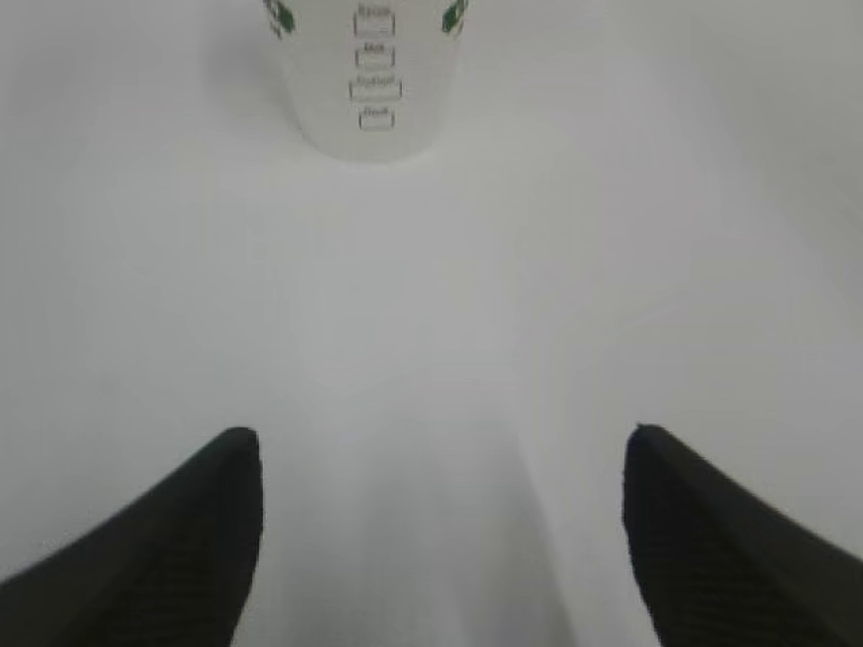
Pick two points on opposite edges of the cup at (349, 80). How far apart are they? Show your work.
True size ≈ 5.7 cm
Edge pixels: (286, 80), (449, 80)
Size in the image = 449 - 286 = 163 px
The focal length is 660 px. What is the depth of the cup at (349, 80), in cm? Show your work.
Distance from the camera = focal length × true size / size in the image = 660 × 5.7 / 163 = 23.1 cm
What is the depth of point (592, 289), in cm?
21.9
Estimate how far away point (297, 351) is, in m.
0.198
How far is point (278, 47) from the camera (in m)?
0.225
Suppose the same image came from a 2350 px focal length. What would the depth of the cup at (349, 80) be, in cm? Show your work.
Distance from the camera = focal length × true size / size in the image = 2350 × 5.7 / 163 = 82.2 cm
